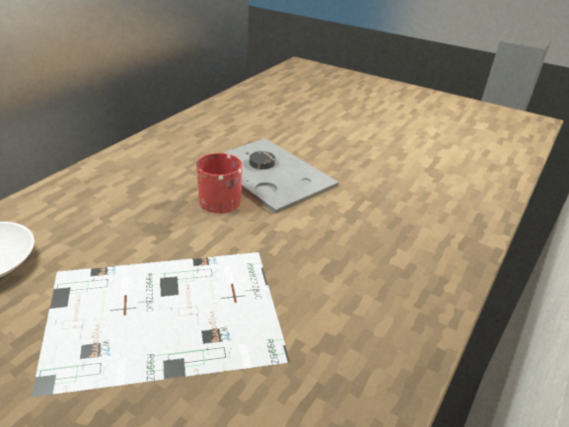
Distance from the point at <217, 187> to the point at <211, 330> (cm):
26.6
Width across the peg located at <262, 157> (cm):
5.1
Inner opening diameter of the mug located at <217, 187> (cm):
7.4
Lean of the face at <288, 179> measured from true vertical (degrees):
90
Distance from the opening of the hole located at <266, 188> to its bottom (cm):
0.7
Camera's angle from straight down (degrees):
55
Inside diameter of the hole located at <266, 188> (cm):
4.1
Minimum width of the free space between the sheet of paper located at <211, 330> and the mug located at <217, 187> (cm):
11.2
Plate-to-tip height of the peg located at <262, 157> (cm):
1.3
